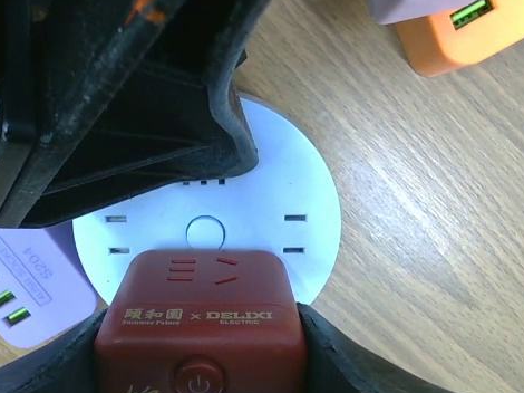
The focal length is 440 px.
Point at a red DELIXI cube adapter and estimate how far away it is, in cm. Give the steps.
Location: (202, 353)
Edge pixels: (98, 367), (304, 369)
Apparent size = √((304 − 98)² + (369 − 367)²) = 206 px
Physical size ≈ 5.2 cm
Distance from the camera = focal length × physical size / apparent size = 440 × 5.2 / 206 = 11.1 cm
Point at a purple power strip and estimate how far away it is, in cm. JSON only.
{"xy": [36, 266], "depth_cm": 16.7}
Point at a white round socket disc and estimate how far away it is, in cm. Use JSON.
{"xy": [279, 208], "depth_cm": 15.5}
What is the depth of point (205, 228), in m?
0.16
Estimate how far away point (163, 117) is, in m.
0.09
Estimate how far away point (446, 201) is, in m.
0.18
